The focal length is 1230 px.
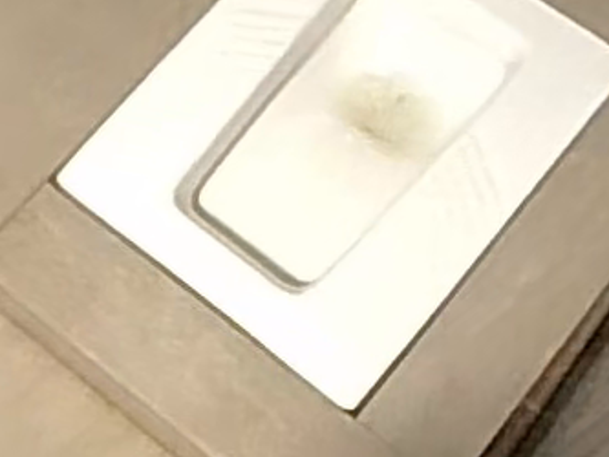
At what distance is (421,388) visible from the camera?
4.504ft

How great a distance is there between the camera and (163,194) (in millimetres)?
1479

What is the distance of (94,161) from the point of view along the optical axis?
4.812 ft

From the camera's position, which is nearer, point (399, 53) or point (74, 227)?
point (74, 227)

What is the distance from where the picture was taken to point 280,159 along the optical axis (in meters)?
1.529

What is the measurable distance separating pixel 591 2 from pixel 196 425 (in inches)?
32.54

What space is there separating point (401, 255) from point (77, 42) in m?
0.523

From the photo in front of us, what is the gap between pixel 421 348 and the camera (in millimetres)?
1391

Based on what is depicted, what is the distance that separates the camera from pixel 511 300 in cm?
140.7

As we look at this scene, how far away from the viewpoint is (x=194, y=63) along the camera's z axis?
59.68 inches

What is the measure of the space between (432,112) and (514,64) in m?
0.161

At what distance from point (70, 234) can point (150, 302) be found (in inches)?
4.94

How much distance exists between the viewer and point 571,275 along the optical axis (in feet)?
4.690

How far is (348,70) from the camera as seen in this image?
1.760 metres

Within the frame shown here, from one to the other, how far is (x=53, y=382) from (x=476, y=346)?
51.8 cm

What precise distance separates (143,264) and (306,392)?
24.5 cm

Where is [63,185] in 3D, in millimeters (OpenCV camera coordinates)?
(-287, -51, 1445)

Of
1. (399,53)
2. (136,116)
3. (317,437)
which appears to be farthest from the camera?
(399,53)

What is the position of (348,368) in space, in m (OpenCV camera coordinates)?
(0.048, 0.156, 1.382)

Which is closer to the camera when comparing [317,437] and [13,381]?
[317,437]

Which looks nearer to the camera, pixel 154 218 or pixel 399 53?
pixel 154 218

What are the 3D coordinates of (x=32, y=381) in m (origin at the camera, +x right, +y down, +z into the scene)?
(-0.337, 0.189, 1.507)

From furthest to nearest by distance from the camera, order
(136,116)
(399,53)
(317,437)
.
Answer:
(399,53), (136,116), (317,437)
